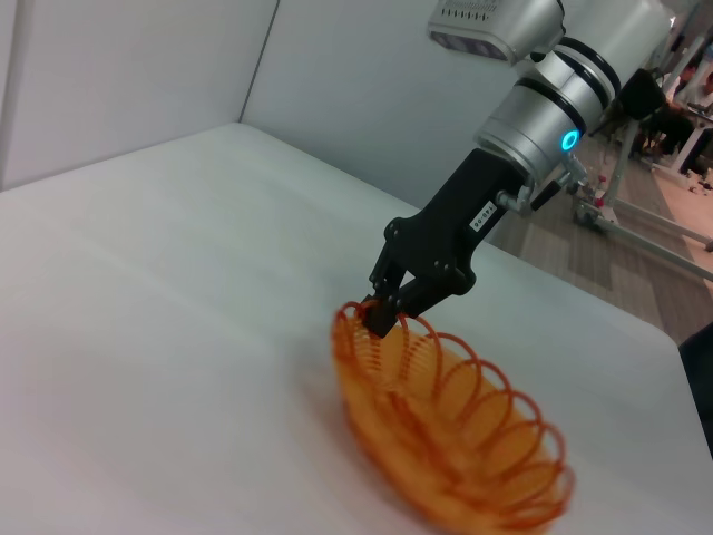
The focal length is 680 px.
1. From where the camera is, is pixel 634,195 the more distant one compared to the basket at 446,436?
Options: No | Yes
Yes
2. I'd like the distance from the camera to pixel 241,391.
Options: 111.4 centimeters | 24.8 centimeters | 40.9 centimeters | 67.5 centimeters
40.9 centimeters
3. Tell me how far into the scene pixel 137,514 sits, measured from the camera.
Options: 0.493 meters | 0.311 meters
0.311 meters
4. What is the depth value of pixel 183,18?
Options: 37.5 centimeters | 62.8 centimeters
62.8 centimeters
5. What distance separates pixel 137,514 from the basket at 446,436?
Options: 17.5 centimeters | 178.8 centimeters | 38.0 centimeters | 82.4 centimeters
17.5 centimeters
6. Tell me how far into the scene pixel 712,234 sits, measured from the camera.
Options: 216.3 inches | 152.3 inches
152.3 inches
